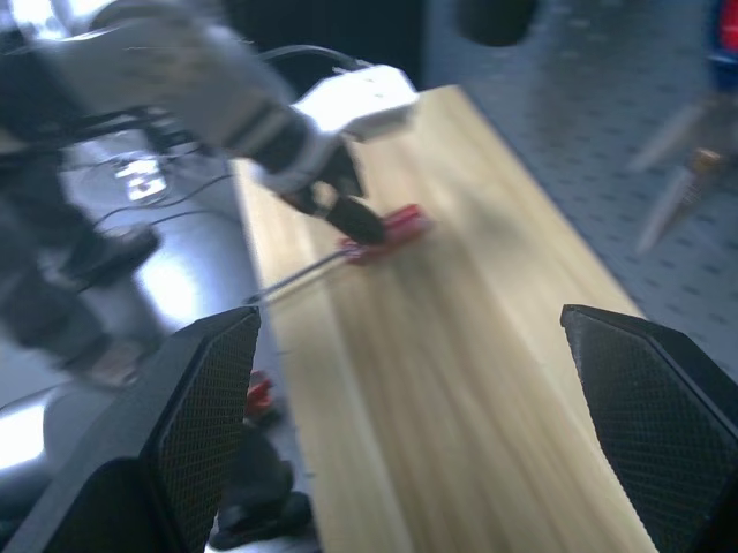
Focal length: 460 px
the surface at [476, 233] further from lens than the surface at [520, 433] Yep
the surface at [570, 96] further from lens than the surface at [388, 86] Yep
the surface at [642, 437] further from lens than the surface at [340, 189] Nope
